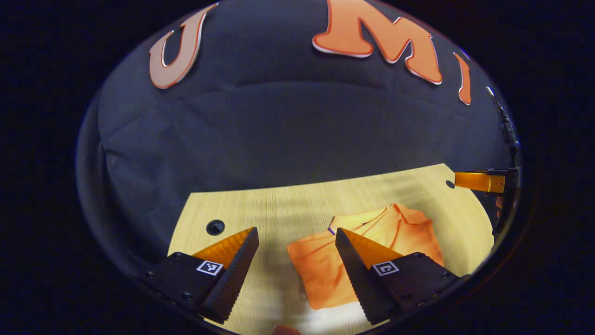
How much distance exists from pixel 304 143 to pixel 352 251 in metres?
0.298

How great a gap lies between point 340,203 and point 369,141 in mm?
218

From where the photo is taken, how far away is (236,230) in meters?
0.344

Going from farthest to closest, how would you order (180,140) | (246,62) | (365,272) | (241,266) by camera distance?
1. (180,140)
2. (246,62)
3. (241,266)
4. (365,272)

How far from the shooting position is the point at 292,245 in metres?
0.292

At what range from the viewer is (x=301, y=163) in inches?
15.79

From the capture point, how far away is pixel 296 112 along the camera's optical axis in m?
0.293

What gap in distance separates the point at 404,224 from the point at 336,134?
0.322 meters

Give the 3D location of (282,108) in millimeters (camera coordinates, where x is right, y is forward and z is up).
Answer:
(-31, 281, 145)

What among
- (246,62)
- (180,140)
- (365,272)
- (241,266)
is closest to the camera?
(365,272)

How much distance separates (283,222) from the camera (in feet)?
1.205

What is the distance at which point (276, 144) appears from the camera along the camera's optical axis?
13.57 inches

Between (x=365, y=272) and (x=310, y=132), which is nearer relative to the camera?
(x=365, y=272)

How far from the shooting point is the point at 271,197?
0.440 meters

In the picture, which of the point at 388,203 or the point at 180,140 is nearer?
the point at 180,140

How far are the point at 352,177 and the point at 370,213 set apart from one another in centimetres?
16.9

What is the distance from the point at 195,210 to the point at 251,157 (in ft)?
0.951

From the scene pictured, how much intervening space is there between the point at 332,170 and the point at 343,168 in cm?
3.7

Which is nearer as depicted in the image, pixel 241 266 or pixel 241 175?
pixel 241 266

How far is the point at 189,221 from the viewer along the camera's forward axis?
1.162ft

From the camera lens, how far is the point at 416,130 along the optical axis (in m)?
0.344

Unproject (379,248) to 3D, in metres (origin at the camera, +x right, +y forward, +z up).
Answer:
(0.068, 0.094, -0.073)

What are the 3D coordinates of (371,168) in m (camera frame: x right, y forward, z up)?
(0.251, 0.458, 0.008)
